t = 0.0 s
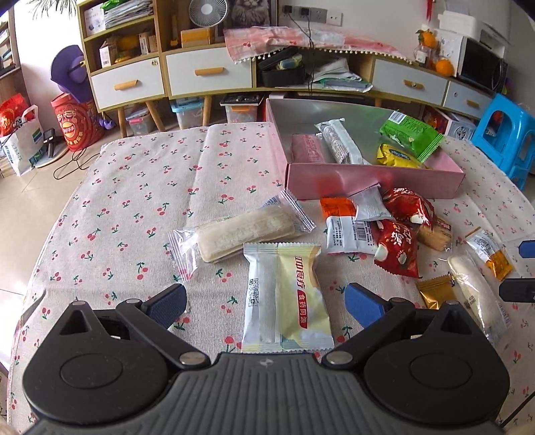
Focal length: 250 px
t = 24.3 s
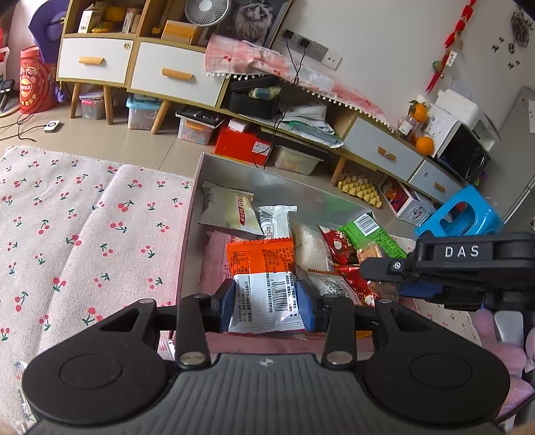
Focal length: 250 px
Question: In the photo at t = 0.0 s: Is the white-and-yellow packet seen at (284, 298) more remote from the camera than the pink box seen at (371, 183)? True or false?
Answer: False

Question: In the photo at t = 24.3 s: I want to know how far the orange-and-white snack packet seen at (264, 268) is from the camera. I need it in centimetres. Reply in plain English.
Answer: The camera's distance to the orange-and-white snack packet seen at (264, 268) comes out to 15.4cm.

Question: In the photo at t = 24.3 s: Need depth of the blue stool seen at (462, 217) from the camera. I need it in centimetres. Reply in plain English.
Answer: In camera coordinates, the blue stool seen at (462, 217) has a depth of 120.0cm.

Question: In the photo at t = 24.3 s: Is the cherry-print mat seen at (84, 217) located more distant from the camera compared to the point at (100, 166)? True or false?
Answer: False

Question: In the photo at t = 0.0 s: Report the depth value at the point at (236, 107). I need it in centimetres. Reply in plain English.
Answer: The camera is separated from the point at (236, 107) by 102.2cm.

